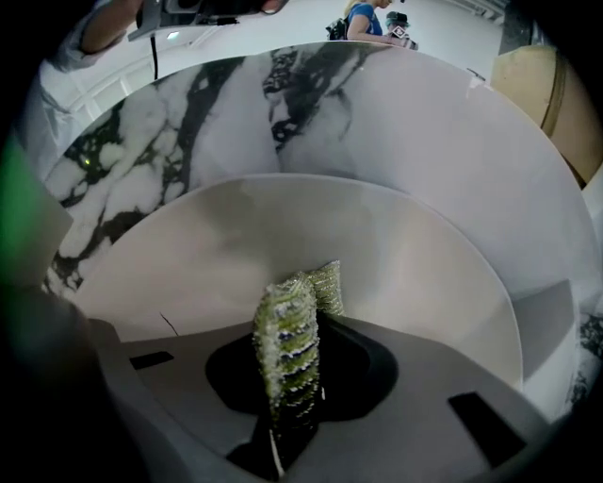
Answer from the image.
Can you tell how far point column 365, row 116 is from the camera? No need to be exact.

6 centimetres

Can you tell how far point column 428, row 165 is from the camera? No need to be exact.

6 centimetres

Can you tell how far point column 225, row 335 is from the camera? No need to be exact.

7 centimetres

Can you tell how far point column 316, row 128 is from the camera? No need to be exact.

9 centimetres

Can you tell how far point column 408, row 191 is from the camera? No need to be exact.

8 centimetres

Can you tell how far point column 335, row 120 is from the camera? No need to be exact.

8 centimetres

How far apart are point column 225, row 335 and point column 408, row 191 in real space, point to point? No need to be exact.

15 centimetres

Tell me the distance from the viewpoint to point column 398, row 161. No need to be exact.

7 centimetres

